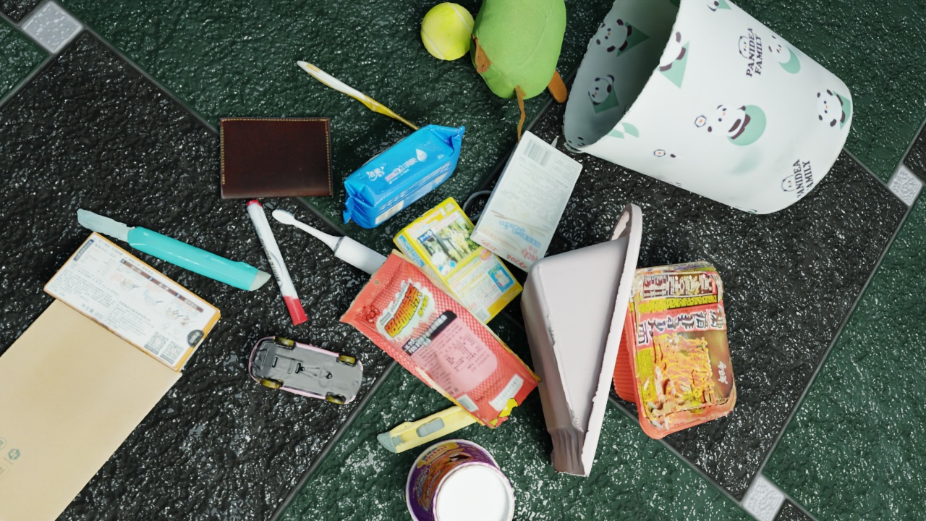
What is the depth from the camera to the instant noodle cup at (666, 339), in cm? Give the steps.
Edge pixels: (660, 265), (660, 439)
True size across the view ≈ 20.2 cm
Apparent size = 439 − 265 = 174 px
Focal length ≈ 660 px
Distance from the camera = focal length × true size ÷ apparent size = 660 × 20.2 ÷ 174 = 76.6 cm
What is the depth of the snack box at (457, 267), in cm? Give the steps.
Edge pixels: (419, 216), (495, 315)
True size across the view ≈ 14.2 cm
Apparent size = √((495 − 419)² + (315 − 216)²) = 125 px
Distance from the camera = focal length × true size ÷ apparent size = 660 × 14.2 ÷ 125 = 75.0 cm
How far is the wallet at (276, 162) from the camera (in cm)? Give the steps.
Edge pixels: (221, 157), (330, 157)
True size across the view ≈ 12.3 cm
Apparent size = 330 − 221 = 109 px
Distance from the camera = focal length × true size ÷ apparent size = 660 × 12.3 ÷ 109 = 74.5 cm
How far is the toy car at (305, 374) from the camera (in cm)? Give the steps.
Edge pixels: (250, 356), (360, 383)
True size across the view ≈ 12.3 cm
Apparent size = √((360 − 250)² + (383 − 356)²) = 113 px
Distance from the camera = focal length × true size ÷ apparent size = 660 × 12.3 ÷ 113 = 71.8 cm
